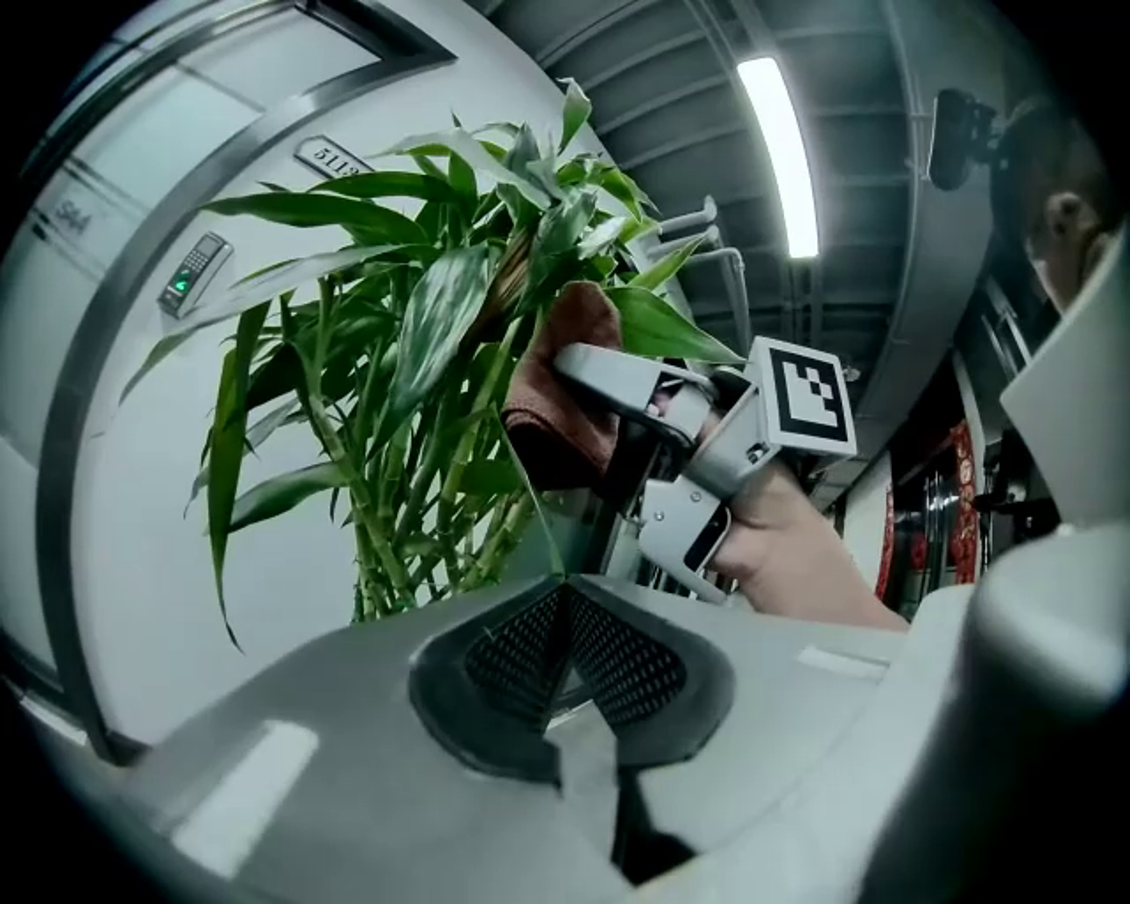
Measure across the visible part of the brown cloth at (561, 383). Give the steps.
Actual span ≈ 14.4 cm
Edge pixels: (557, 488), (565, 287)
Span in the image = sqrt((565 - 557)^2 + (488 - 287)^2) = 201 px
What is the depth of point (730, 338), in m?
2.286
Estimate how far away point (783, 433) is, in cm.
10.8
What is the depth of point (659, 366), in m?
0.141
